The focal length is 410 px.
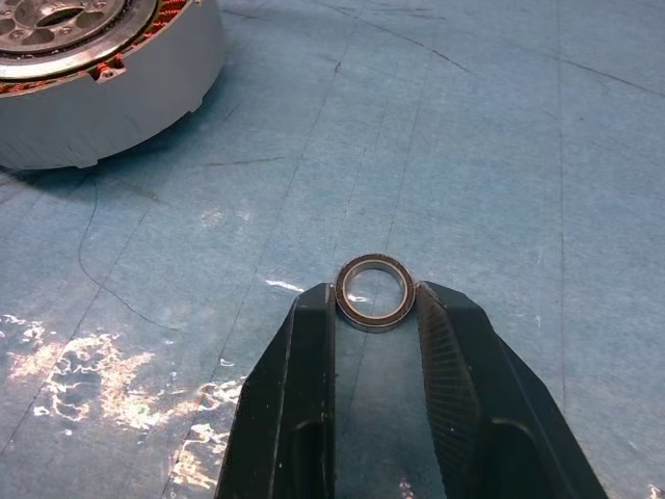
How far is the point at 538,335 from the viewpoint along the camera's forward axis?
10.6cm

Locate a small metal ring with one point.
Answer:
[374,291]

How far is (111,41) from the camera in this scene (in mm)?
115

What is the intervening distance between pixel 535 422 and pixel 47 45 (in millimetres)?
148

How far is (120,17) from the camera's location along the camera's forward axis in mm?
121

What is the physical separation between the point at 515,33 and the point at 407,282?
0.129m

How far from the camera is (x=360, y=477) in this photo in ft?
0.296

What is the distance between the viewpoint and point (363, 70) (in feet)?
0.501

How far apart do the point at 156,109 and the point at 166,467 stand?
0.093 meters

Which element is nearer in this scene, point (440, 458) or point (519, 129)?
point (440, 458)

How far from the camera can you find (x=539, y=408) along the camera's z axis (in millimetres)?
63

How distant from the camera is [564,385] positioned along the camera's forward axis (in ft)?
0.328

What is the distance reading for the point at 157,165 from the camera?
0.133m

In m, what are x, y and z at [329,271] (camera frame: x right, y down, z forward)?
(0.001, 0.006, 0.115)

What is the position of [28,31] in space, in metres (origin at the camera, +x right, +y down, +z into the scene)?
(-0.088, -0.065, 0.119)

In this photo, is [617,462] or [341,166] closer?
[617,462]

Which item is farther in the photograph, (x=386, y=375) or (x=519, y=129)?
(x=519, y=129)

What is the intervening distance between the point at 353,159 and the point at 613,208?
82 mm
